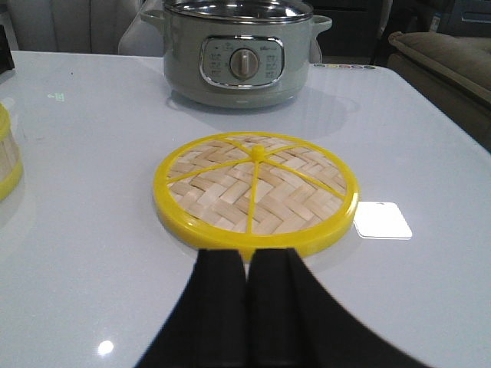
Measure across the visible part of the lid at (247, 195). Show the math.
Actual size ≈ 20.7 cm
Endpoints: (155, 199), (358, 192)
Size in the image = sqrt((358 - 155)^2 + (199 - 192)^2) = 203 px
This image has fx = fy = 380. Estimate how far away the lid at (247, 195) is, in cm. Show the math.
Distance = focal length * actual size / size in the image = 380 * 20.7 / 203 = 38.7 cm
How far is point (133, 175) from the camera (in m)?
0.43
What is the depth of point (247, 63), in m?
0.53
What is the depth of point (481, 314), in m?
0.30
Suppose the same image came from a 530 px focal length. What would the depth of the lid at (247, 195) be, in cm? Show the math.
Distance = focal length * actual size / size in the image = 530 * 20.7 / 203 = 54.0 cm
